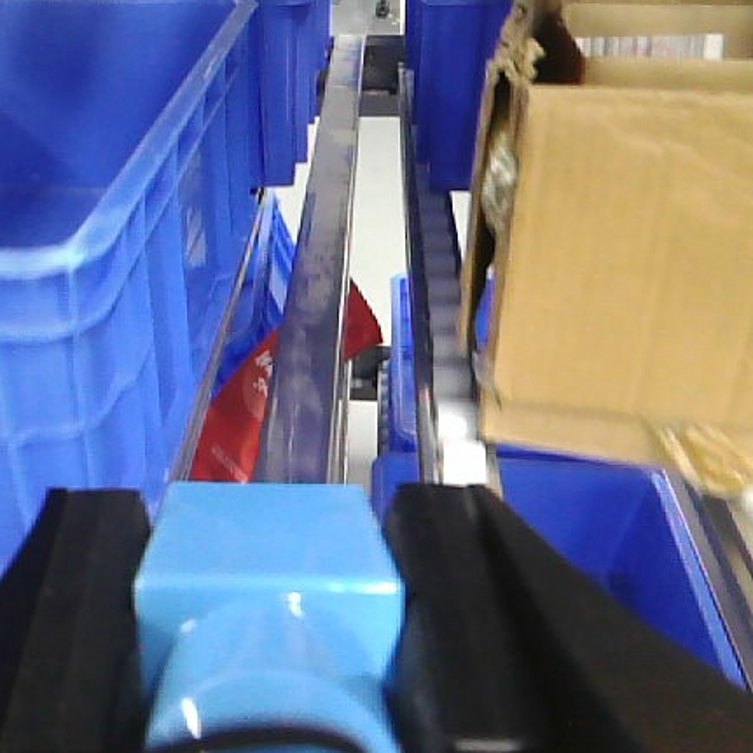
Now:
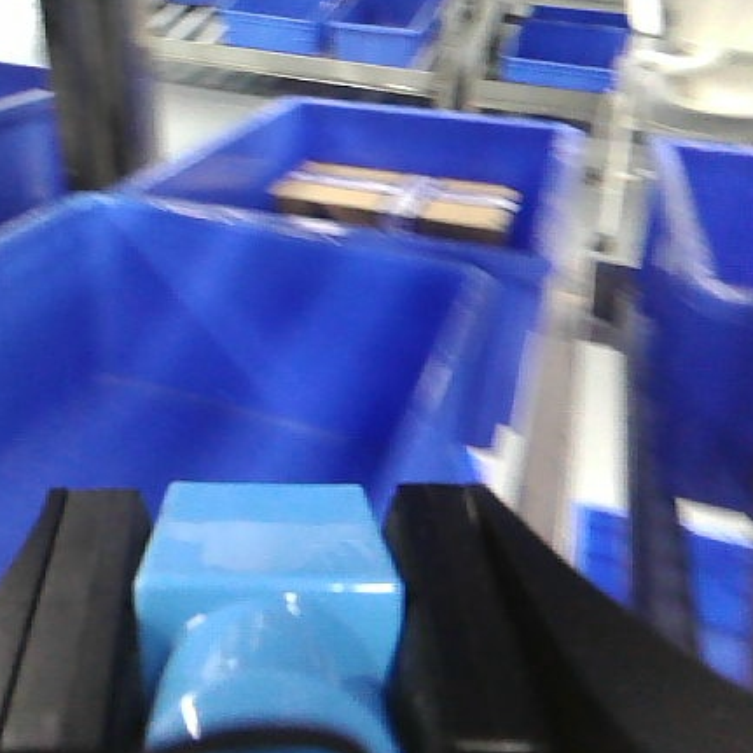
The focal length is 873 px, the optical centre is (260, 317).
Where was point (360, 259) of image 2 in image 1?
[132, 8]
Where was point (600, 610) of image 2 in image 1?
on the gripper
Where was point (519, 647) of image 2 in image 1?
on the gripper
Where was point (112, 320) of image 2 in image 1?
out of view
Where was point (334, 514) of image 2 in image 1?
on the gripper
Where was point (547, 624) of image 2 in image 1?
on the gripper
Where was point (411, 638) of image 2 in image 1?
on the gripper
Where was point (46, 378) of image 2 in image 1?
out of view
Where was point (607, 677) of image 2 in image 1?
on the gripper
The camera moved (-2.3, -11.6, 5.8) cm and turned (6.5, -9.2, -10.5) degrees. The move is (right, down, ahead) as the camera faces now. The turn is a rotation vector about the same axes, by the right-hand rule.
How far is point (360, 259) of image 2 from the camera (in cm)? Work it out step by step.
In image 1: (132, 8)
Lens distortion: small
Without the rotation = (132, 8) rotated by (-6.5, 9.2, 10.5) degrees = (322, 112)
Parallax in y = 112 - 259 = -147 px
Pixels from centre = 112 - 317 = -205 px
Depth = (focal length * move down - pixels from centre * move ahead) / parallax = (873 * (-11.6) - (-205) * 5.8) / (-147) = (-10126.8 - (-1189)) / (-147) = -8937.8 / (-147) = 60.8 cm
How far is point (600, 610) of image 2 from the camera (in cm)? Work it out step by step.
In image 1: it moves with the camera, so can't triangulate
Depth ≈ 8.5 cm
